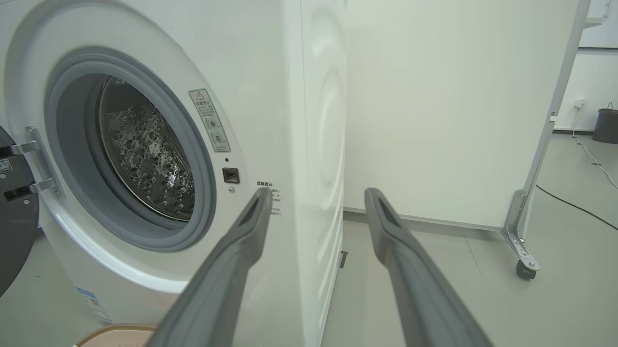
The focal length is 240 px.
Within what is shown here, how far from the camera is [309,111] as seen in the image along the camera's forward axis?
30.9 centimetres

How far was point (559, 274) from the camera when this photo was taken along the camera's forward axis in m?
0.71

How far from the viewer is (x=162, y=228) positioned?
469 mm

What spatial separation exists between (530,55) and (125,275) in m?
1.14

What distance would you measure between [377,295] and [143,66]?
2.422 ft

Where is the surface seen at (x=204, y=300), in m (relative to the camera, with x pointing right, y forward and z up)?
(-0.026, 0.060, -0.028)

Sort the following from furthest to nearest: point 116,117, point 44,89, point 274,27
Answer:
point 116,117, point 44,89, point 274,27

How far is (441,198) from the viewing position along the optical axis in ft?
2.79

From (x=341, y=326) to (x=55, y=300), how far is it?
85.5cm

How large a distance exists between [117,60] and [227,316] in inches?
14.71

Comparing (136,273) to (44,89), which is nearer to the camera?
(44,89)

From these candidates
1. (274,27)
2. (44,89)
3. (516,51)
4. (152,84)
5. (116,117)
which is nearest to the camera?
(274,27)

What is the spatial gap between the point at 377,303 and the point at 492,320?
0.974 feet

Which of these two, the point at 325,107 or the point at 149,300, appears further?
the point at 149,300

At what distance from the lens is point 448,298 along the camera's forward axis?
6.4cm

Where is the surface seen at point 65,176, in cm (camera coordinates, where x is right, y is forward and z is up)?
(-43.9, 42.2, 2.7)

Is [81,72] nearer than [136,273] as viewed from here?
Yes

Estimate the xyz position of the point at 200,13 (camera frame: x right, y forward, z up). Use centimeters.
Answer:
(-10.4, 23.2, 17.8)

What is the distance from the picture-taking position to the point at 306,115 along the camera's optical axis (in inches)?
11.60

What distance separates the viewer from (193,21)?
23.7cm

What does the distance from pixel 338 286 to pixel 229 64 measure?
2.185ft

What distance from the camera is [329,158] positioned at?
46.9 cm

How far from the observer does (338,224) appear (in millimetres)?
709
